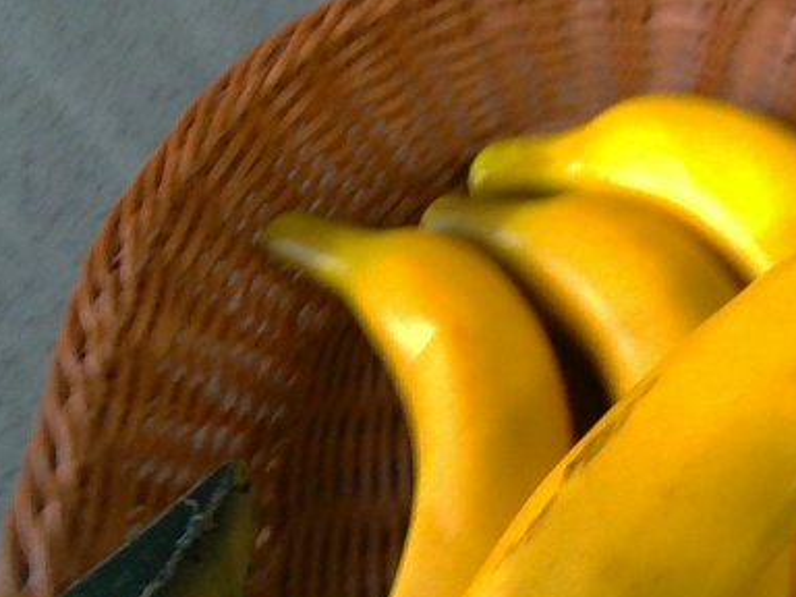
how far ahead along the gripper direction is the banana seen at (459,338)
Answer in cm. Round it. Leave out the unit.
8

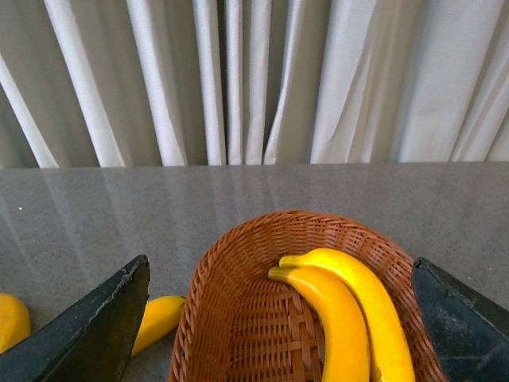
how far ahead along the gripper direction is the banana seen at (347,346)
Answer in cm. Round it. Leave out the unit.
9

